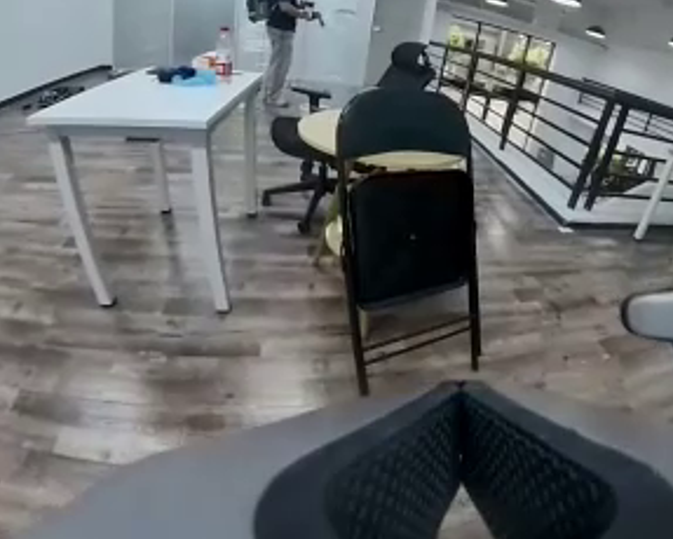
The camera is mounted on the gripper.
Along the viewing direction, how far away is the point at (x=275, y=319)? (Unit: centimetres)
145 centimetres or so.
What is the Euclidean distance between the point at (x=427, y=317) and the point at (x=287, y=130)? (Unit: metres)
I'd say 1.21 metres.
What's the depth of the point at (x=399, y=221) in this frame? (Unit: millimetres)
1019 millimetres, roughly.
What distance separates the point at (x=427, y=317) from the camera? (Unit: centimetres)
Depth: 146 centimetres.
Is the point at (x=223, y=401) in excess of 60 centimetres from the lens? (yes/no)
Yes
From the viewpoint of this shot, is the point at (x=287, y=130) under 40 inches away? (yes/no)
No
